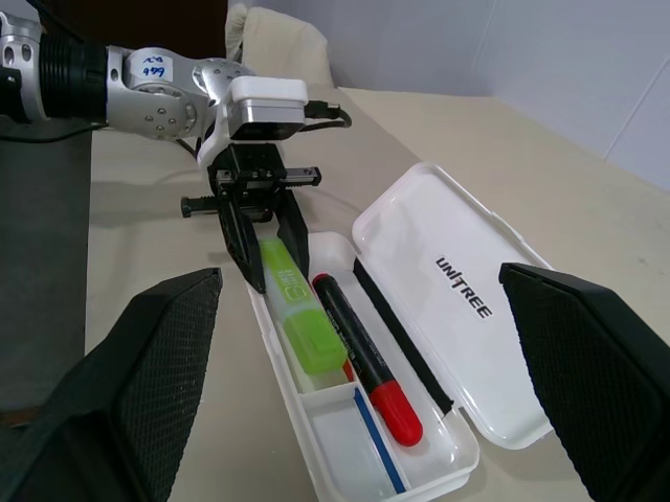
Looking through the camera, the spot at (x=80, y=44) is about 0.281 metres away.
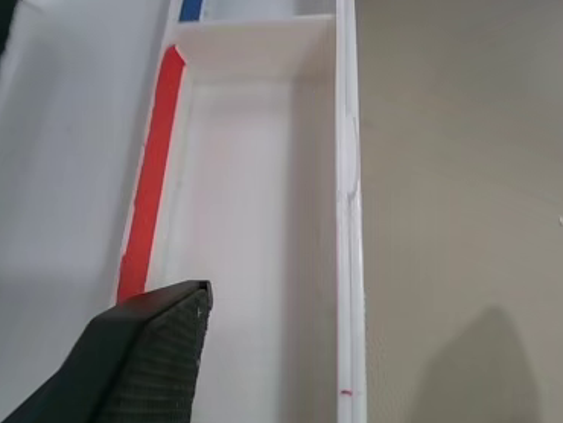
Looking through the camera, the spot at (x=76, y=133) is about 0.158 metres away.
